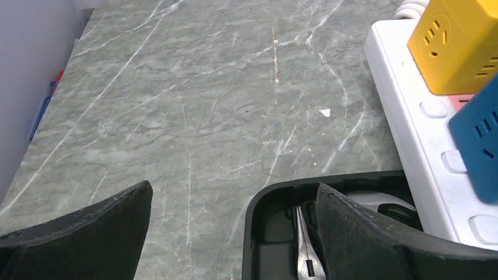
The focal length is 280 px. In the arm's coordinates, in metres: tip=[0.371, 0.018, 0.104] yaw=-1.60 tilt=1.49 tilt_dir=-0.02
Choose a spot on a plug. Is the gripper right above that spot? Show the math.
Plug: at (463, 38)
Spot straight below the gripper: (246, 226)
Gap right in the picture ~ 0.141 m
Gap up in the picture ~ 0.082 m
Picture right, in the arm's axes = (cos(yaw), sin(yaw)) = (cos(-1.60), sin(-1.60)) = (-0.029, -1.000)
Picture up, in the arm's axes = (-sin(yaw), cos(yaw)) = (1.000, -0.029)
Move = gap right * picture right + gap up * picture up = 0.141 * (-0.029, -1.000) + 0.082 * (1.000, -0.029) = (0.078, -0.143) m
Goal = tip + move = (0.371, 0.018) + (0.078, -0.143) = (0.449, -0.125) m
Distance to move = sqrt(0.078**2 + (-0.143)**2) = 0.163 m
Lined up (within 0.02 m)? 0.163 >= 0.02, so no
